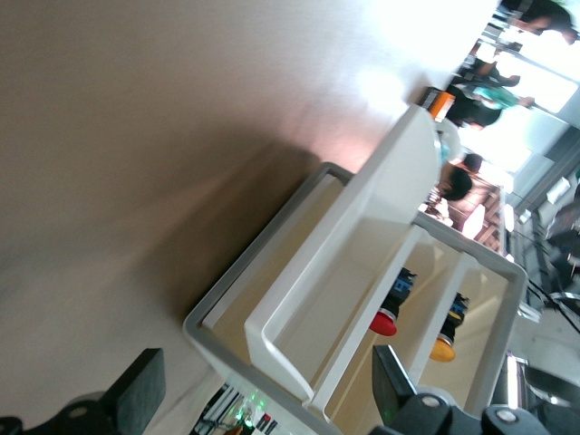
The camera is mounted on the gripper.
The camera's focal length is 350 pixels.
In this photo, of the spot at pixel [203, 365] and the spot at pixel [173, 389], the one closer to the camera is the spot at pixel [173, 389].
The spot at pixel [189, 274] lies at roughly 12 inches from the camera.
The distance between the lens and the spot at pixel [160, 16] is 6 inches.
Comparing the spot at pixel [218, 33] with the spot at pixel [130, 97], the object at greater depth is the spot at pixel [218, 33].
